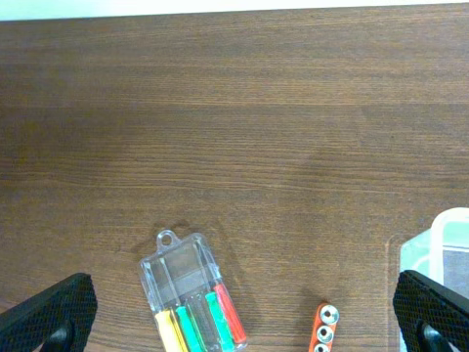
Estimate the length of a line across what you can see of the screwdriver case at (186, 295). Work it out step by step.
True size ≈ 7.3 cm
Edge pixels: (151, 310), (222, 282)
Size in the image = √((222 - 151)² + (310 - 282)²) = 76 px
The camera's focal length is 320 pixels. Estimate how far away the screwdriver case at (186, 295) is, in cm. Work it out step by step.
Depth = focal length · true size / size in the image = 320 · 7.3 / 76 = 30.7 cm
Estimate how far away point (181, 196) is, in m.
0.348
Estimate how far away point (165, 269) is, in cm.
32.1
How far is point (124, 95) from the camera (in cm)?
40.2
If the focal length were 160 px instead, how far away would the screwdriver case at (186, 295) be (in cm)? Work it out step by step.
Depth = focal length · true size / size in the image = 160 · 7.3 / 76 = 15.4 cm
